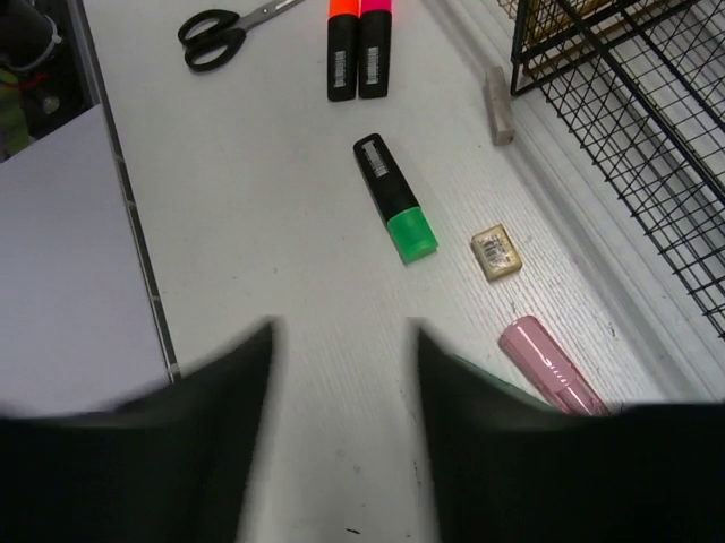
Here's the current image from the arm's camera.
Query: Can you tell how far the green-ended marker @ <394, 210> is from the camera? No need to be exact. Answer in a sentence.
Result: The distance from the camera to the green-ended marker @ <394, 210> is 32 cm.
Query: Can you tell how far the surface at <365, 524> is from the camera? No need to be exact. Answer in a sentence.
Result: The distance from the camera to the surface at <365, 524> is 29 cm.
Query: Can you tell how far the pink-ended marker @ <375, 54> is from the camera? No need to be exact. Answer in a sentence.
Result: The distance from the camera to the pink-ended marker @ <375, 54> is 35 cm.
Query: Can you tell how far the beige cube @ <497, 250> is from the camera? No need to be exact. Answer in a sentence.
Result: The distance from the camera to the beige cube @ <497, 250> is 29 cm.
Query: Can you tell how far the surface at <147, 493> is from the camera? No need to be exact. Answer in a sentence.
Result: The distance from the camera to the surface at <147, 493> is 6 cm.
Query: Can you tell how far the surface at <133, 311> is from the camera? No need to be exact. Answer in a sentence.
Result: The distance from the camera to the surface at <133, 311> is 37 cm.
